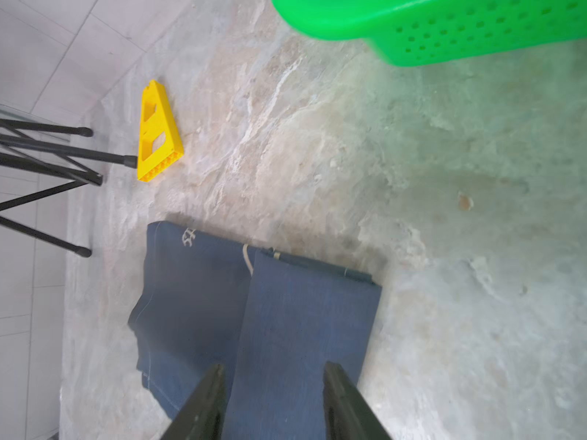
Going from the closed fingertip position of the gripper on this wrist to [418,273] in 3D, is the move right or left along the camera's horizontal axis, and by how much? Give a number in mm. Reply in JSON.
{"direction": "right", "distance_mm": 91}

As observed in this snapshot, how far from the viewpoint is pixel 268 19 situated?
0.271 meters

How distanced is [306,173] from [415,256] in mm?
109

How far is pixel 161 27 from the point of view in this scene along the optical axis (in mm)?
403

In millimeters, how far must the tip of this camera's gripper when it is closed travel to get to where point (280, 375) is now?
121

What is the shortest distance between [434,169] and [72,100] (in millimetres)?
758

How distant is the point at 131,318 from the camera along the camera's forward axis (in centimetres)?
34.7

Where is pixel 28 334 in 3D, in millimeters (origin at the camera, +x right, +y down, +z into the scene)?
(-666, 267, 562)

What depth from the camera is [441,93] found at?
177 millimetres

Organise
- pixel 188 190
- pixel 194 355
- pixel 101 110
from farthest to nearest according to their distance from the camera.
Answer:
pixel 101 110, pixel 188 190, pixel 194 355

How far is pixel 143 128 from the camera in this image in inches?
14.81

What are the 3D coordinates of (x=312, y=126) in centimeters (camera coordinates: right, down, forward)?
(1.6, -7.9, 23.0)

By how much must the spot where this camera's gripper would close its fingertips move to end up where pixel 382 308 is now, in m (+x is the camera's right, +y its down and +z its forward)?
(0.071, 0.008, 0.092)

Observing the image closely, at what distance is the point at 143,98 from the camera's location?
0.386 m

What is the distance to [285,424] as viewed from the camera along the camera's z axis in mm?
193

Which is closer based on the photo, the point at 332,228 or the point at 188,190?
the point at 332,228

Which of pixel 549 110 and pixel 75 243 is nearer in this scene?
pixel 549 110

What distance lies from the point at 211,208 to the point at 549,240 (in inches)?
11.25

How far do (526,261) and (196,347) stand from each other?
0.294 m

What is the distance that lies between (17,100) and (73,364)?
1.936 feet

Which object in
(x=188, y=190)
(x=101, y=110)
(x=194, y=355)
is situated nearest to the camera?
(x=194, y=355)

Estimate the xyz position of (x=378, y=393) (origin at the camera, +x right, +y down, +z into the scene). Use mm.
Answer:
(61, 119, 182)

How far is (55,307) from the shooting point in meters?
0.607

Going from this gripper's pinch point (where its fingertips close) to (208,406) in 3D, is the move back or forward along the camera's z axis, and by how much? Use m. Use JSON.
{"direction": "back", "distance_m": 0.027}

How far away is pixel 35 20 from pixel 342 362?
2.115ft

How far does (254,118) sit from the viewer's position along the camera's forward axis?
271 mm

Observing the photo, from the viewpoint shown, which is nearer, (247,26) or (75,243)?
(247,26)
